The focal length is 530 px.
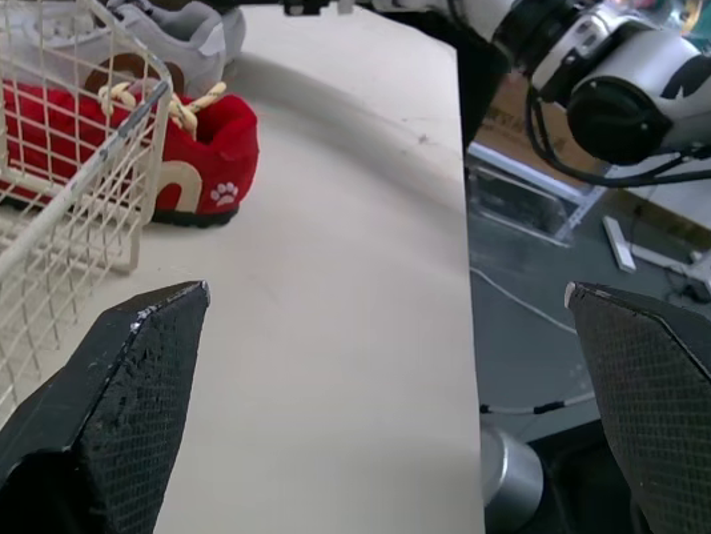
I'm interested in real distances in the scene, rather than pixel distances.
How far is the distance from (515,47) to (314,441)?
0.990ft

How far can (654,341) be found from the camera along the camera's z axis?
0.253 ft

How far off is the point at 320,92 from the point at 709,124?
11.31 inches

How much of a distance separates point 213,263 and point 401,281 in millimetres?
117

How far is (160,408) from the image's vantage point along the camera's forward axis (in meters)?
0.076

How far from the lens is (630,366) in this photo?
8.3 centimetres

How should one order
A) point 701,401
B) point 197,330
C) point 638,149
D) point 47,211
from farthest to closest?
point 638,149 > point 47,211 > point 197,330 > point 701,401

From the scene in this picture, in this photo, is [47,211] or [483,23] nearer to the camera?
[47,211]

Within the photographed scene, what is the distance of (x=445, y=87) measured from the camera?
566 millimetres

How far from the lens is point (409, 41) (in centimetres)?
61.3

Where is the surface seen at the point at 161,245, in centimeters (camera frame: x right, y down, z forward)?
(-10.5, -1.2, 28.2)

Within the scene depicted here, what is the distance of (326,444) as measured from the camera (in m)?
0.240

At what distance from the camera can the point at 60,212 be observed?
13.2 cm

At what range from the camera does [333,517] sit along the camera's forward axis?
0.218 metres

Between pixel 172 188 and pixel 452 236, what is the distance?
0.669 feet

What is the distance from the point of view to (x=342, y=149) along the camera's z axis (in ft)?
1.337

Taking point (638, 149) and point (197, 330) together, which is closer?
point (197, 330)

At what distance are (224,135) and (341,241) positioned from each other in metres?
0.101

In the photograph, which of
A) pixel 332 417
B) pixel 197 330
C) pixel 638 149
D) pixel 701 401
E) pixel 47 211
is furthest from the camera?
pixel 638 149

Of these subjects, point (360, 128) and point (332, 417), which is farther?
point (360, 128)

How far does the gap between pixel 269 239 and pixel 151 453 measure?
0.808 ft

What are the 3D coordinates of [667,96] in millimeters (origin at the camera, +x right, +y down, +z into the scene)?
(192, -105, 323)

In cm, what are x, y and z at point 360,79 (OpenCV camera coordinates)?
(0.5, -18.0, 50.2)
